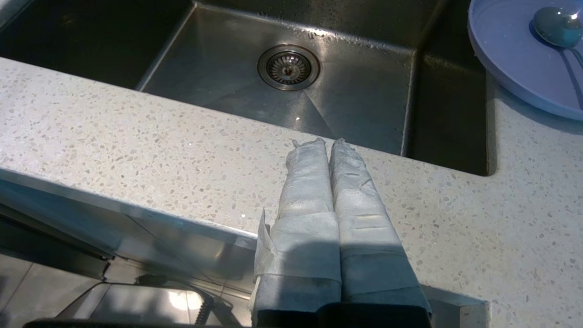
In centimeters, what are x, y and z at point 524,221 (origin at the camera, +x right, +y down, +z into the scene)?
(18.6, 4.6, 24.7)

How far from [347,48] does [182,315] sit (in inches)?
27.68

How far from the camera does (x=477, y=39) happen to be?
0.30 m

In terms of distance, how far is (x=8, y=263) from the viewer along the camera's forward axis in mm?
1023

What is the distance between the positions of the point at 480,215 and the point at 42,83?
15.50 inches

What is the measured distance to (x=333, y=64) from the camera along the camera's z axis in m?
0.62

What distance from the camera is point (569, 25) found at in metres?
0.33

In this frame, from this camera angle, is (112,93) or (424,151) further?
(424,151)

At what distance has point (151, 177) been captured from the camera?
0.25 metres

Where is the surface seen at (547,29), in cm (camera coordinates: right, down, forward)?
(27.6, -14.5, 33.5)

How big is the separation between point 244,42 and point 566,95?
52.8cm

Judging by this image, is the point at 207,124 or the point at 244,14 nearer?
the point at 207,124

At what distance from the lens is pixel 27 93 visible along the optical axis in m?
0.28

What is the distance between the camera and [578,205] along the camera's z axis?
0.838ft

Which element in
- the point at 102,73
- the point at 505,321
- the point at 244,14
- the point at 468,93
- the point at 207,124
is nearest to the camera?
the point at 505,321

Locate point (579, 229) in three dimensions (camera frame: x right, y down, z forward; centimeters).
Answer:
(23.0, 5.3, 24.5)

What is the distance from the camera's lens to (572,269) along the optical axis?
22.9 cm

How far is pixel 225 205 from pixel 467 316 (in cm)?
20.0

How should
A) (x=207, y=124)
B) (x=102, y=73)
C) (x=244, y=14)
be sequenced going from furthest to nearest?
(x=244, y=14) > (x=102, y=73) > (x=207, y=124)

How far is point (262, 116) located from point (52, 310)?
954 mm

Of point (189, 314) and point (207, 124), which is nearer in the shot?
point (207, 124)

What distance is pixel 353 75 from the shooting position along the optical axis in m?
0.61

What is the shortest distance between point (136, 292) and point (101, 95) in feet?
2.11
